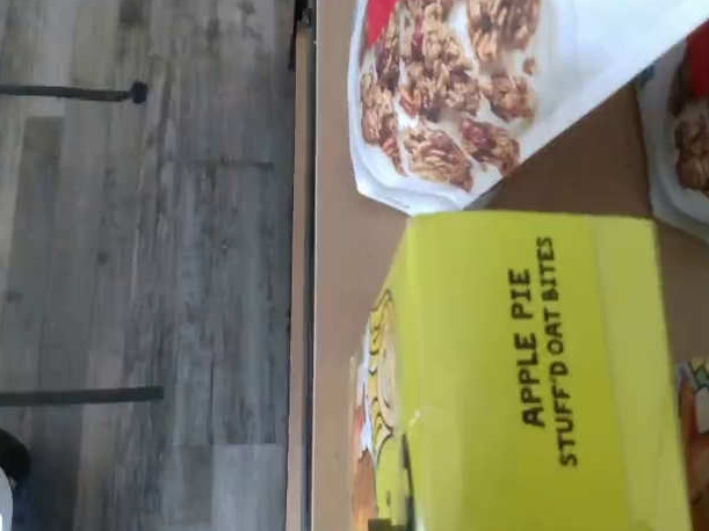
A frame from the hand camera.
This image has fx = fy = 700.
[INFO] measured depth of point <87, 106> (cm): 108.2
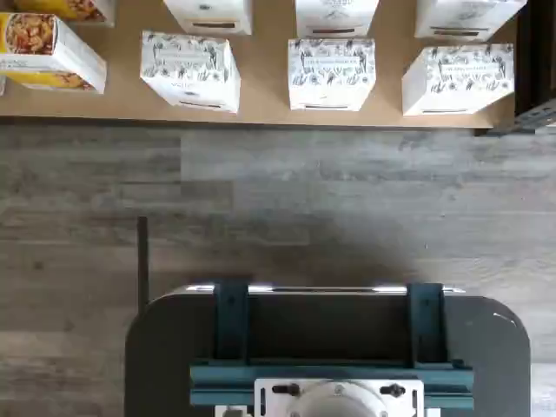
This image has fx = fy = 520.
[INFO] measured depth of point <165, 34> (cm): 74.3
